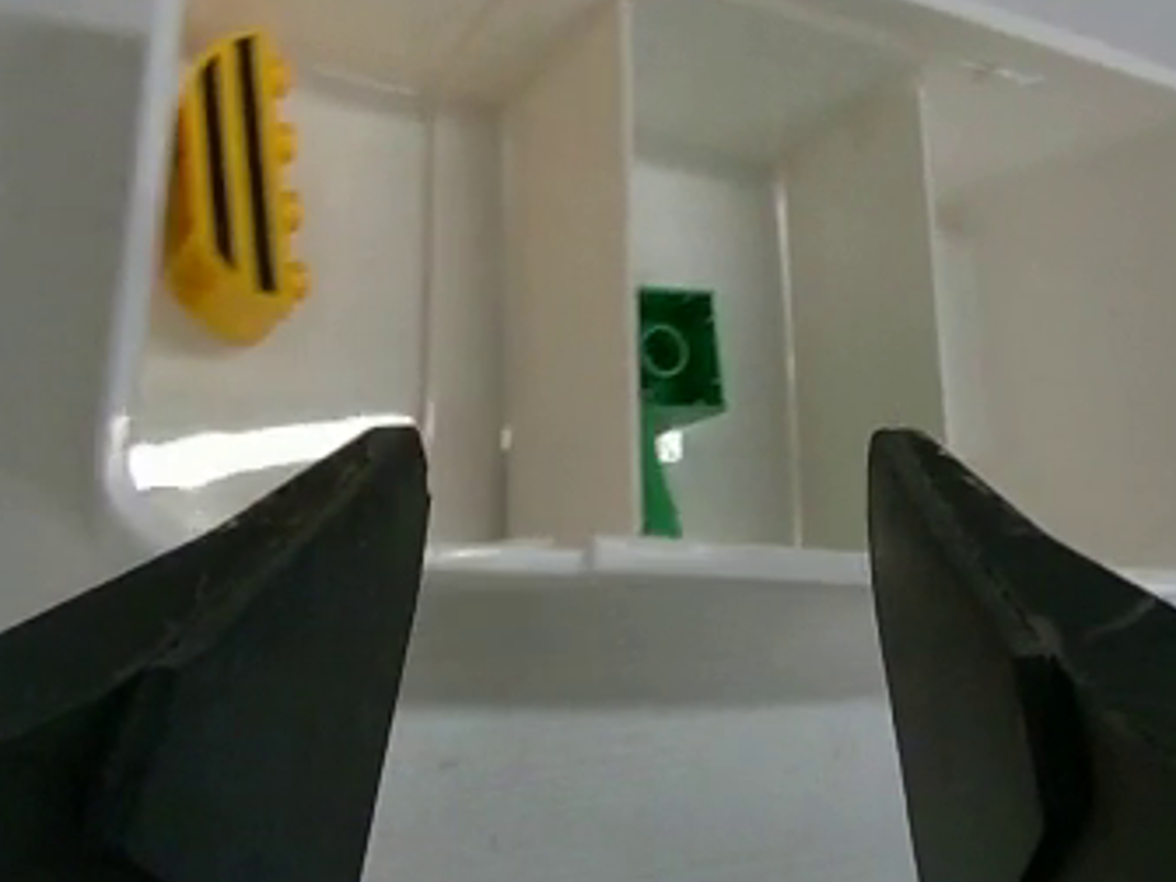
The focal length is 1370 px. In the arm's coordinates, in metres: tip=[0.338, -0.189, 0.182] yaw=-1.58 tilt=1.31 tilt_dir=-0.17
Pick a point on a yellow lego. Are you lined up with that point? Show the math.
Yellow lego: pixel (232, 211)
Spot straight below the gripper: (253, 652)
Gap right in the image ~ -0.023 m
Gap up in the image ~ 0.083 m
Image right, in the arm's axes = (cos(yaw), sin(yaw)) = (cos(-1.58), sin(-1.58)) = (-0.009, -1.000)
Image up, in the arm's axes = (-sin(yaw), cos(yaw)) = (1.000, -0.009)
Move = gap right * image right + gap up * image up = -0.023 * (-0.009, -1.000) + 0.083 * (1.000, -0.009) = (0.083, 0.022) m
Goal = tip + move = (0.338, -0.189) + (0.083, 0.022) = (0.421, -0.167) m
Length of the move = sqrt(0.083**2 + 0.022**2) = 0.086 m
Lined up (within 0.02 m)? 0.086 >= 0.02, so no
